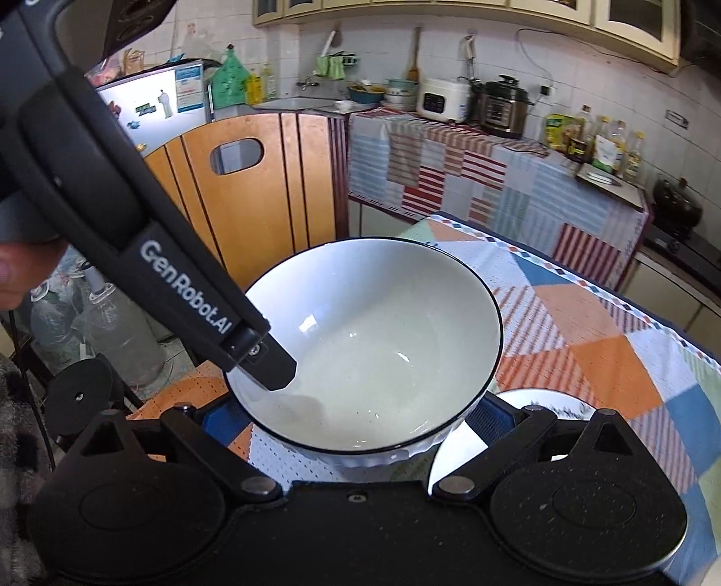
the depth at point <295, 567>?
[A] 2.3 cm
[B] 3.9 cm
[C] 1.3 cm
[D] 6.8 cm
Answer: [B] 3.9 cm
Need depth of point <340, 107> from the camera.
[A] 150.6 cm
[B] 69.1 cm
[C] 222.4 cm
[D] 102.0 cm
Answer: [A] 150.6 cm
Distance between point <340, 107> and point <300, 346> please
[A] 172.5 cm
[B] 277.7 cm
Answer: [A] 172.5 cm
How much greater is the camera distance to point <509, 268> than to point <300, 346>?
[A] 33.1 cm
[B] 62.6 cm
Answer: [A] 33.1 cm
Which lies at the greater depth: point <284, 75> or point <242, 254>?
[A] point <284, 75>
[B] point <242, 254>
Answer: [A] point <284, 75>
